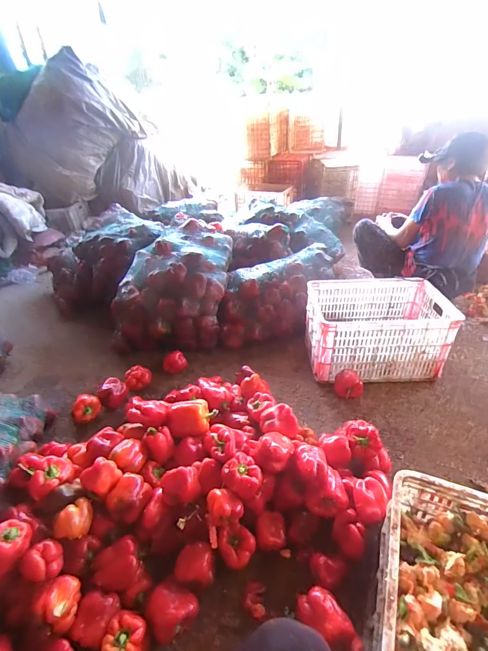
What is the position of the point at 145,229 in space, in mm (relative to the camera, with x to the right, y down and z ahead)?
(-547, -533, 1897)

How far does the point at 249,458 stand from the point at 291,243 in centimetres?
146.6

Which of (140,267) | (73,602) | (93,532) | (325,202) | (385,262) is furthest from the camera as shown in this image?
(325,202)

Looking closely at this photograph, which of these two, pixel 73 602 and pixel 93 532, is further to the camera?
pixel 93 532

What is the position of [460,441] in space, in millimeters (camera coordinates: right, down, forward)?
(710, 382, 1122)

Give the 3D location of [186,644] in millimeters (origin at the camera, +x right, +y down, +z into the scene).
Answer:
(-118, 660, 707)

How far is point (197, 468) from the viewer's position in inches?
34.66

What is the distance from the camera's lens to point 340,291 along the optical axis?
1.50 m

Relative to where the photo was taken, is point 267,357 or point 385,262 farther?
point 385,262

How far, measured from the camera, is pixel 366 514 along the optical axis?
32.50 inches

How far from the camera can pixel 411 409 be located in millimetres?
1234

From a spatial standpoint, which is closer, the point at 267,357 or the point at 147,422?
the point at 147,422

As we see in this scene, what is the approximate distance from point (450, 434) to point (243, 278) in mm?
1056

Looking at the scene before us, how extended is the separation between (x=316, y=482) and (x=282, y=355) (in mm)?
708

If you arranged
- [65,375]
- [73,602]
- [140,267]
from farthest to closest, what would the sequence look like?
[140,267]
[65,375]
[73,602]

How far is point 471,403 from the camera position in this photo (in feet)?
4.18

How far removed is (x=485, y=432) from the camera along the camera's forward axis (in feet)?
3.81

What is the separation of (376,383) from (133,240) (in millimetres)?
1372

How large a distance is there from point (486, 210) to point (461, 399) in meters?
0.87

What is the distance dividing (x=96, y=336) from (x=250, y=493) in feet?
3.71

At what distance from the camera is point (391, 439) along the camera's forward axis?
44.54 inches

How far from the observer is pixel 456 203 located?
1.49 meters

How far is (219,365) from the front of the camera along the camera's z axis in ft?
4.73
